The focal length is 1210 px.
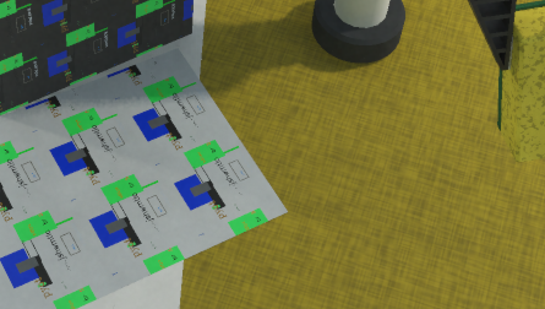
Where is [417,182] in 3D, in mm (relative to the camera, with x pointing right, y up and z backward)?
(132, -25, -1111)

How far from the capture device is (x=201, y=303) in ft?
3.354

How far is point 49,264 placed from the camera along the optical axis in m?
1.030

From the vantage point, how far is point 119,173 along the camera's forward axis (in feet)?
3.569

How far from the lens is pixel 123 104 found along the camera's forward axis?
1.131 meters

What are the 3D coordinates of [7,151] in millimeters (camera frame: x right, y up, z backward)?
(-238, 3, -1091)

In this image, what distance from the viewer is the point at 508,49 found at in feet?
2.283

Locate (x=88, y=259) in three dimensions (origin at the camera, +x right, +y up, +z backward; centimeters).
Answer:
(-15.6, -8.9, -103.6)

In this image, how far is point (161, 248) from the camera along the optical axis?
1.048 metres

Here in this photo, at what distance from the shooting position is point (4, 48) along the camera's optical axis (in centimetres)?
104.4

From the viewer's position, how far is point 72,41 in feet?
3.575

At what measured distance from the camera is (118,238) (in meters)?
1.050
